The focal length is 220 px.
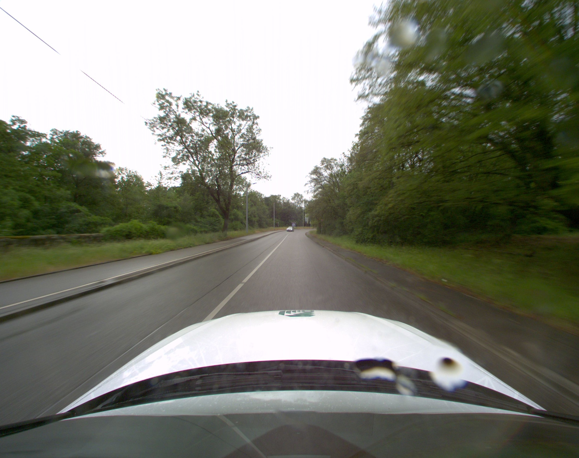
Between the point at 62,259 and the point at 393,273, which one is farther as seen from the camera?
the point at 62,259

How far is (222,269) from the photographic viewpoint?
842 centimetres

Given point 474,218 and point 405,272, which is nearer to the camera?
point 405,272

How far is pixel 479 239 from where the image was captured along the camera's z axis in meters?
13.3

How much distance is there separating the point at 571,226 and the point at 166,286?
41.1ft

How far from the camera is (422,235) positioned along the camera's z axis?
16103mm

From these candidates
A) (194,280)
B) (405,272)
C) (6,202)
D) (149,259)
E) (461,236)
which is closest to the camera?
(194,280)

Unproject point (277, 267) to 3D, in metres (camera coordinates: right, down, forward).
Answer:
(-0.65, 1.57, 8.73)

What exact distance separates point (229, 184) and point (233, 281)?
827 inches

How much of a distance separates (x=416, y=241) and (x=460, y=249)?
2.68m

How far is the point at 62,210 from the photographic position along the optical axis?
21855 millimetres

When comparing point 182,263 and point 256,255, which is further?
point 256,255

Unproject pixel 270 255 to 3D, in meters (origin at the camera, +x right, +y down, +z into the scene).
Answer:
(-1.31, 1.59, 12.44)

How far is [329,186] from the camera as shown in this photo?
118 feet

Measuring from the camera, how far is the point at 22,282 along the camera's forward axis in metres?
5.96

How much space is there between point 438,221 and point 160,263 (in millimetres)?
16868

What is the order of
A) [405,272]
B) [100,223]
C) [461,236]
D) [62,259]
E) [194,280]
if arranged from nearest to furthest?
1. [194,280]
2. [405,272]
3. [62,259]
4. [461,236]
5. [100,223]

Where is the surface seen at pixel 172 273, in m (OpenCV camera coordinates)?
(-4.31, 1.60, 7.72)

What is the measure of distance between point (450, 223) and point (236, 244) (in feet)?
55.2

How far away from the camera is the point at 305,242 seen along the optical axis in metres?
23.9

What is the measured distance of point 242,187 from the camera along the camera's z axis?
175 ft

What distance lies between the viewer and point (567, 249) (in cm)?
1005

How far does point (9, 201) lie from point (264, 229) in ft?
141
